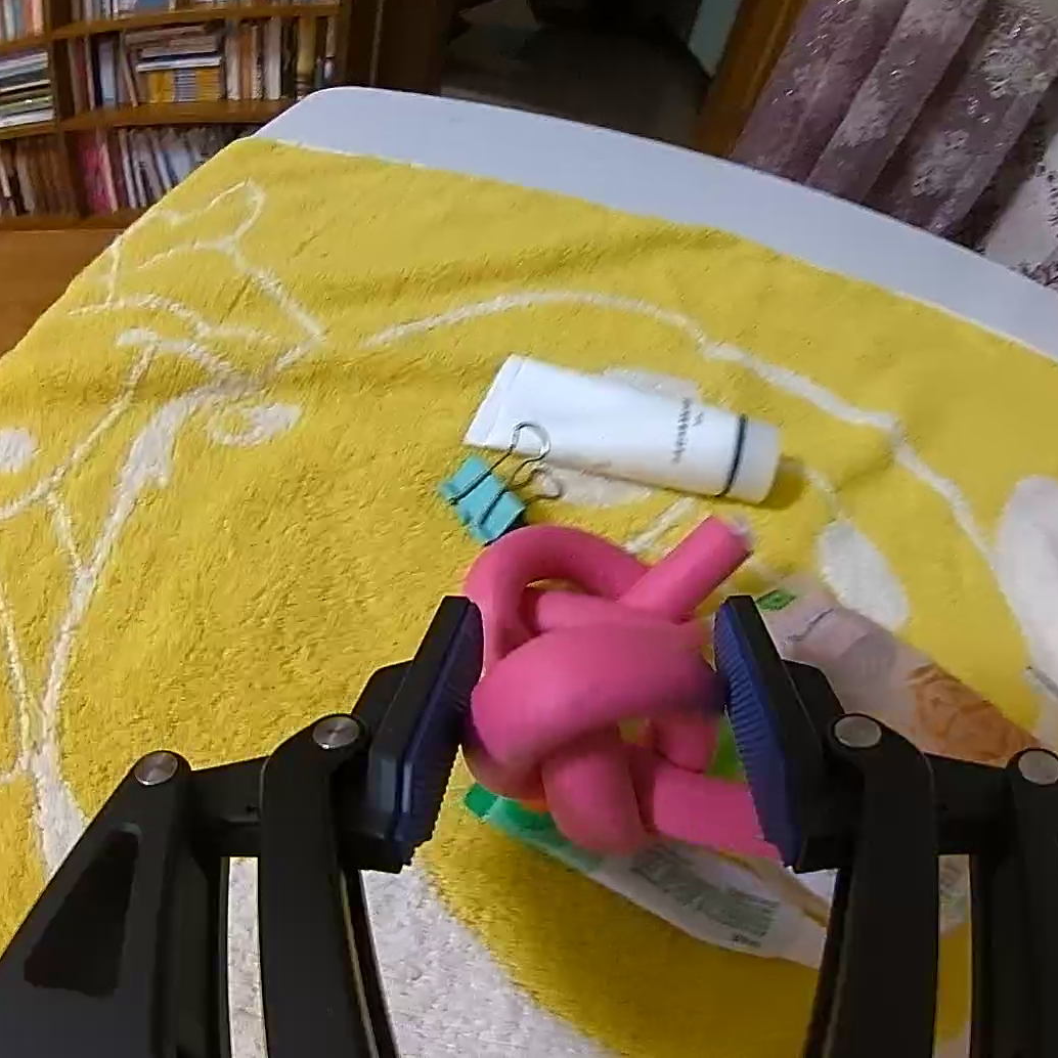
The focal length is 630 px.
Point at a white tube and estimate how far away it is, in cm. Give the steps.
Position in the image: (629, 438)
Opposite edges: (485, 398), (777, 464)
Span in pixels = √((777 − 485)² + (464 − 398)²) = 299 px
Physical span ≈ 10.1 cm
Depth = focal length × physical span / span in pixels = 630 × 10.1 / 299 = 21.3 cm
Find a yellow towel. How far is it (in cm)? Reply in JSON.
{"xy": [178, 546], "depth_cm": 14.9}
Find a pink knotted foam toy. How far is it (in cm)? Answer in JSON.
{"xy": [588, 699], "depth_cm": 9.3}
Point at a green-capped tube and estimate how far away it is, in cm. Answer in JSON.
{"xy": [691, 873], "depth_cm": 12.0}
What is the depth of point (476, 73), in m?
2.329
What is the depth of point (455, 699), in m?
0.095
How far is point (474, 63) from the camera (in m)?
2.409
